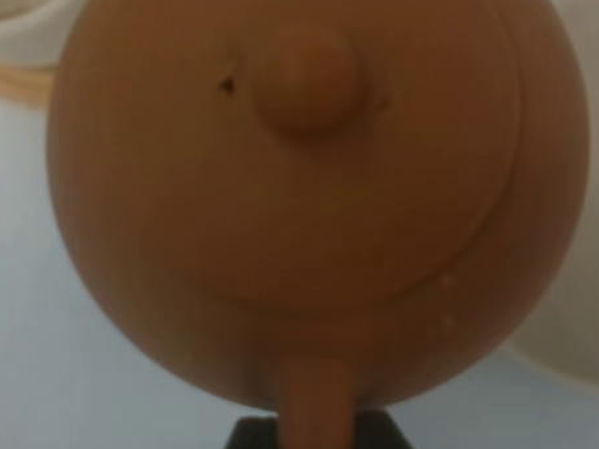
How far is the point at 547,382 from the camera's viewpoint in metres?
0.231

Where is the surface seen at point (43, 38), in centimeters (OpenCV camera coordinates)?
(-6.1, -4.4, 19.0)

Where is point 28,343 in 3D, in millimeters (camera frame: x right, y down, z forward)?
(-77, 34, 222)

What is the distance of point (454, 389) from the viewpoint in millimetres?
230

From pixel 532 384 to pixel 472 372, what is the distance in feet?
0.059

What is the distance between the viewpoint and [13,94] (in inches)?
8.47

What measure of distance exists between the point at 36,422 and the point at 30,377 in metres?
0.013

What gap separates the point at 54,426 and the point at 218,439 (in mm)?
47

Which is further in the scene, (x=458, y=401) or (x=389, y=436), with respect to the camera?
(x=458, y=401)

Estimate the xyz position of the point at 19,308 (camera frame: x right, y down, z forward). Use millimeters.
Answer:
(-80, 24, 222)

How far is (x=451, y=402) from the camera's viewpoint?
9.04 inches

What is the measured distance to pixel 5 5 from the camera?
213 millimetres

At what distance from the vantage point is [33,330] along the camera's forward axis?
22.2cm

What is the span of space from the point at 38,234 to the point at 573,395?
0.160 meters

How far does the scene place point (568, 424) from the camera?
0.231m

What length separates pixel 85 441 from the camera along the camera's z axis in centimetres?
22.3

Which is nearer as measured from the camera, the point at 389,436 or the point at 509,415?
the point at 389,436

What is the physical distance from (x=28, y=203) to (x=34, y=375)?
0.160 feet

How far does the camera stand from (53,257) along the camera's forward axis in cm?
22.3

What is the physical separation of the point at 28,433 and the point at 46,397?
0.038ft
